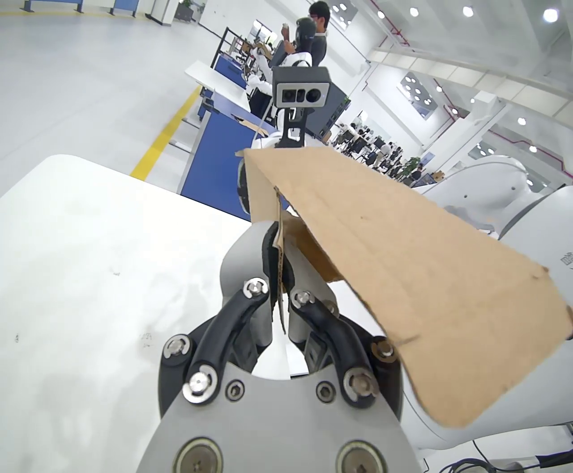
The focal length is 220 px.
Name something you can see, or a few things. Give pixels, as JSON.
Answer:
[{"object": "cardboard carton", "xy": [403, 251]}]

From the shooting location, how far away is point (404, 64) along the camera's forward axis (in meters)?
5.653

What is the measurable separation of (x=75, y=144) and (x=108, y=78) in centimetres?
142.3

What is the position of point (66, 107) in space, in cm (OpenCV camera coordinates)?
(-169.0, -107.1, 155.2)

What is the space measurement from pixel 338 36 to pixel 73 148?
701.0 cm

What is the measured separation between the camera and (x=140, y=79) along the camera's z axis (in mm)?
2552

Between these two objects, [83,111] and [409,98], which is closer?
[83,111]

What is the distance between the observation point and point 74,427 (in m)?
0.232

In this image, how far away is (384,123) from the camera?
6.117 m

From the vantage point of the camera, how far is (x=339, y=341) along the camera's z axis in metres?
0.071

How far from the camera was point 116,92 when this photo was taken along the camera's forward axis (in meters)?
2.058

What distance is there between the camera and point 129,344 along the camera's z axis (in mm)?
326

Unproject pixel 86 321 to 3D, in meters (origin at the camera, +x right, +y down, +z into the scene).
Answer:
(-0.296, 0.122, 0.311)

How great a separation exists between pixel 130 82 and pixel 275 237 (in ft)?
11.189

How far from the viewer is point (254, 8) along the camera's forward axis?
5.185 meters

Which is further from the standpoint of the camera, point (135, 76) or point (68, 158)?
point (135, 76)

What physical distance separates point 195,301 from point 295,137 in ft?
1.181

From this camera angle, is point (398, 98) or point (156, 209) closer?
point (156, 209)
